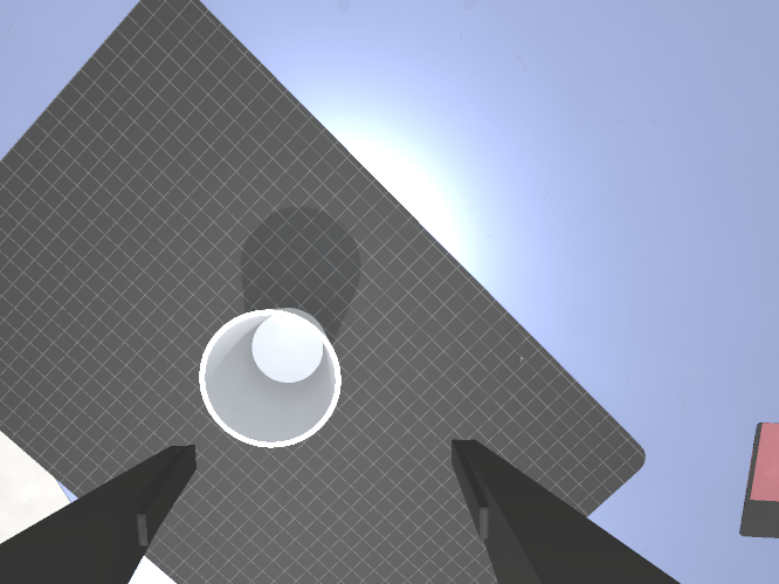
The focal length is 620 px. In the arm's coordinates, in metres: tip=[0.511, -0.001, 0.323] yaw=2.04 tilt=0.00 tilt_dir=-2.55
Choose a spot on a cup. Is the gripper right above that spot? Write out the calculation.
Cup: pixel (270, 377)
Going straight down, the gripper lands at: (346, 304)
Error right in the picture ≈ -0.053 m
Error up in the picture ≈ -0.048 m
Picture right, in the arm's axes = (cos(yaw), sin(yaw)) = (cos(2.04), sin(2.04)) = (-0.452, 0.892)
Picture up, in the arm's axes = (-sin(yaw), cos(yaw)) = (-0.892, -0.452)
Move = error right * picture right + error up * picture up = -0.053 * (-0.452, 0.892) + (-0.048) * (-0.892, -0.452) = (0.067, -0.026) m
Goal = tip + move = (0.511, -0.001) + (0.067, -0.026) = (0.578, -0.027) m
Distance to move = sqrt(0.067^2 + (-0.026)^2) = 0.072 m
Lined up (within 0.02 m)? 0.072 >= 0.02, so no
